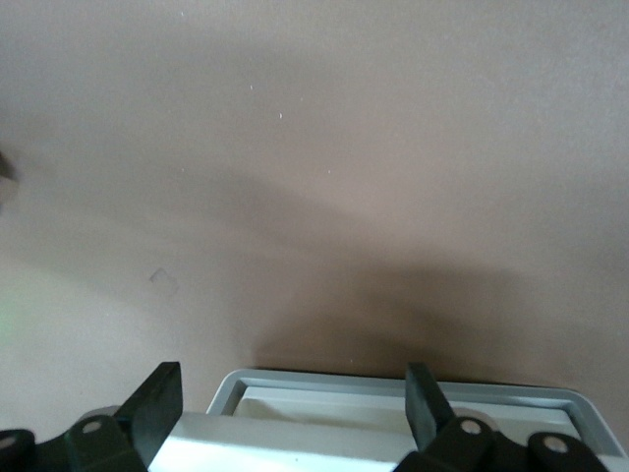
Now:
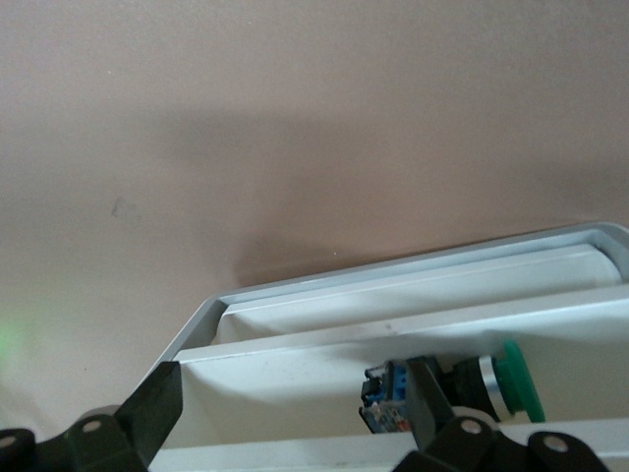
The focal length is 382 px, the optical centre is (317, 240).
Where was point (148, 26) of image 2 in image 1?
[233, 146]
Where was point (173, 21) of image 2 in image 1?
[258, 149]
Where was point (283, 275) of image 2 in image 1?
[299, 366]
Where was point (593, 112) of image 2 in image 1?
[591, 316]
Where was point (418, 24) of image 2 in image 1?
[474, 217]
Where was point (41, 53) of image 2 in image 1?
[120, 136]
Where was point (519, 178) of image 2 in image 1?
[521, 346]
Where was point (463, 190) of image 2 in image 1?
[474, 343]
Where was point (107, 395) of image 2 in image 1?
hidden
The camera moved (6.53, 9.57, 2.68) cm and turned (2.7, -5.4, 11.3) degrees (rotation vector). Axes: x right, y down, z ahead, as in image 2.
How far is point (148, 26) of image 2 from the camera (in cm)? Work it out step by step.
Same point in image 1: (233, 146)
Lens distortion: small
With the camera's turn undone = (233, 146) rotated by (-2.7, 5.4, -11.3) degrees = (256, 181)
Shift in y = 181 - 26 = 155 px
Pixels from centre = 181 - 240 = -59 px
Depth = (focal length * move down - pixels from centre * move ahead) / shift = (382 * 9.57 - (-59) * 2.68) / 155 = (3655.74 - (-158.12)) / 155 = 3813.86 / 155 = 24.6 cm
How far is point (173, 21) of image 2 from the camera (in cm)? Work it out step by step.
Same point in image 1: (258, 149)
Lens distortion: small
With the camera's turn undone = (258, 149) rotated by (-2.7, 5.4, -11.3) degrees = (280, 178)
Shift in y = 178 - 21 = 157 px
Pixels from centre = 178 - 240 = -62 px
Depth = (focal length * move down - pixels from centre * move ahead) / shift = (382 * 9.57 - (-62) * 2.68) / 157 = (3655.74 - (-166.16)) / 157 = 3821.9 / 157 = 24.3 cm
